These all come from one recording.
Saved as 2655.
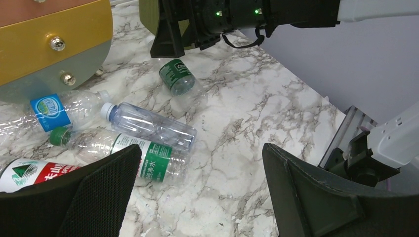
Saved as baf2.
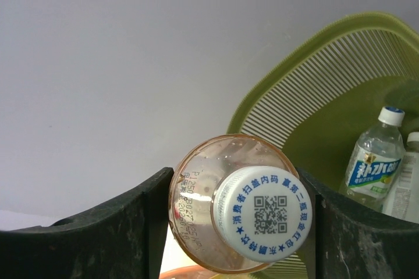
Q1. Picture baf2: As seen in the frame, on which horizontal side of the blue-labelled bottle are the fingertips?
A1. Left

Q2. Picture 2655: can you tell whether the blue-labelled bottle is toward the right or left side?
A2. Left

